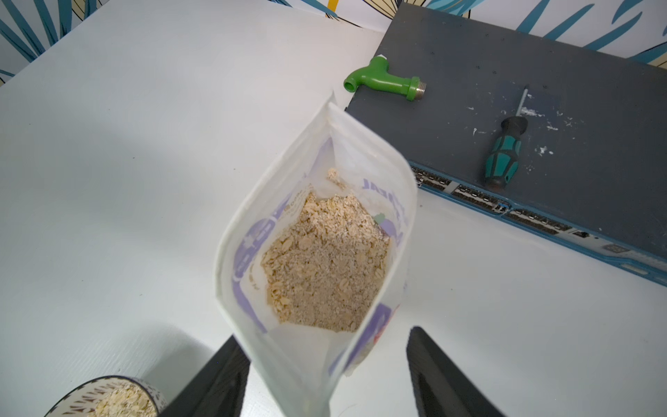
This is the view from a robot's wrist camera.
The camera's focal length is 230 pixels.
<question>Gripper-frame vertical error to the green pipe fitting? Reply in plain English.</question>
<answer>Nudge it 0.092 m up.</answer>
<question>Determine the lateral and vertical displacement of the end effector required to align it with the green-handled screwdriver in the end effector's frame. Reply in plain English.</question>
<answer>Go 0.184 m right and 0.011 m up.</answer>
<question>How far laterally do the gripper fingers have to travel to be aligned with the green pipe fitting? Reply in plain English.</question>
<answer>Should be 0.056 m right.</answer>
